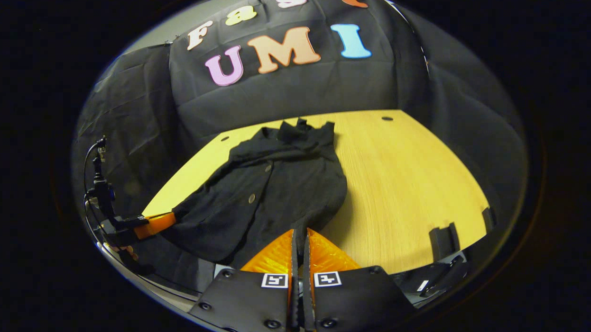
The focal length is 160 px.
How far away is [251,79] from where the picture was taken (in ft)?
2.491

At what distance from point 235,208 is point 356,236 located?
248mm

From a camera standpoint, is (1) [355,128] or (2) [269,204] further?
(1) [355,128]

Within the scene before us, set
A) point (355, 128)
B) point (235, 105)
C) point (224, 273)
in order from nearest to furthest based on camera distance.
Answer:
point (224, 273) → point (355, 128) → point (235, 105)

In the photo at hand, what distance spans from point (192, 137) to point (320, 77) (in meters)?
1.080

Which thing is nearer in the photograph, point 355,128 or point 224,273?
point 224,273

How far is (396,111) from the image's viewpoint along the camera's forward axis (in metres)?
0.691

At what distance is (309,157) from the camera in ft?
1.390

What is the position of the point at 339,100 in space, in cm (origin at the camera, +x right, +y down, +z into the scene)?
(23.7, -41.1, 76.0)

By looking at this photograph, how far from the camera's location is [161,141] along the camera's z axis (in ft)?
2.354

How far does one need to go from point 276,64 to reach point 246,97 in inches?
11.55

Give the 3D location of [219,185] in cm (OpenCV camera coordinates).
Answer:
(-21.6, 5.9, 40.7)

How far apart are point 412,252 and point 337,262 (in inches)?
7.35

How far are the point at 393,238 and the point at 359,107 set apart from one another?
2.557 ft

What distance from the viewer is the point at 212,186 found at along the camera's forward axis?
408 millimetres

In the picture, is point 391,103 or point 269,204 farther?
point 391,103

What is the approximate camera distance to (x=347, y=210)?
26.6 cm

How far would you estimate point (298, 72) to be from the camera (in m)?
0.700

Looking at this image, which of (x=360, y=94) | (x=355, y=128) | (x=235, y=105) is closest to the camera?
(x=355, y=128)

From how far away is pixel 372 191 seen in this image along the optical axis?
290 mm

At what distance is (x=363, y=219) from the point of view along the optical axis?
0.791 feet

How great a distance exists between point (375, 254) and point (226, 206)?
30.5 centimetres

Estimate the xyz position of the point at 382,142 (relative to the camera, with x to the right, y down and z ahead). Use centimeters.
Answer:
(27.5, -9.2, 44.0)
